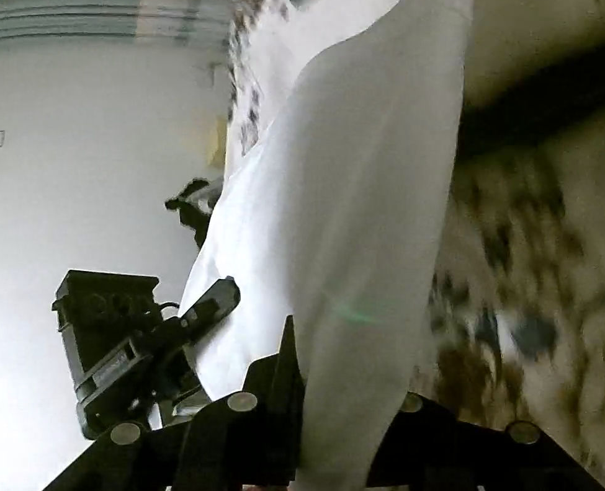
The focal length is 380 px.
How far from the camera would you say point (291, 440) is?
0.073m

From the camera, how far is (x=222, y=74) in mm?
2468

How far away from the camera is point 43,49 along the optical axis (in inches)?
74.01

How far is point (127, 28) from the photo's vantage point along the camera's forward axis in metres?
2.034

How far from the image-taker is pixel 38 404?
1.492m

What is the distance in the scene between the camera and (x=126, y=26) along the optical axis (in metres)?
2.004

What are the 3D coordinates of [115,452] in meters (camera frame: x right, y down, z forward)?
(-0.038, 0.042, 0.061)

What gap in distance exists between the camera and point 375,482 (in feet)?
0.231

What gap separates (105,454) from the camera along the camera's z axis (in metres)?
0.060

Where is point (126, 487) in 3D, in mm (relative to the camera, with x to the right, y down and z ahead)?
(-33, 45, 54)

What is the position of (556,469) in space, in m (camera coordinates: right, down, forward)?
(0.049, 0.046, 0.052)

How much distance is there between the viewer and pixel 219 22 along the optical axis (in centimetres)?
208.8
